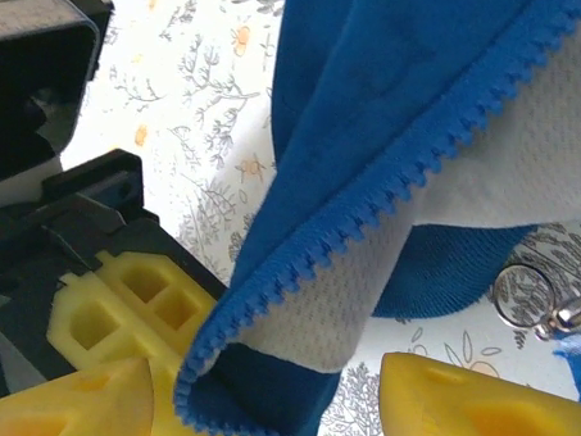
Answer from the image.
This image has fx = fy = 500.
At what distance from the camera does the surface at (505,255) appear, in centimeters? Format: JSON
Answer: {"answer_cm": 16.5}
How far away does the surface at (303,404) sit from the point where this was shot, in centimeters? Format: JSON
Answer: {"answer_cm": 11.1}
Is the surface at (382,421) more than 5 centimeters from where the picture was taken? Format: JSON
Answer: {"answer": true}
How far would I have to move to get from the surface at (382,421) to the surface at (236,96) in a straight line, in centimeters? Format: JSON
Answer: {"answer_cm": 22.1}
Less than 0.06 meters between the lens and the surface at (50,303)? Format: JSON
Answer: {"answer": false}
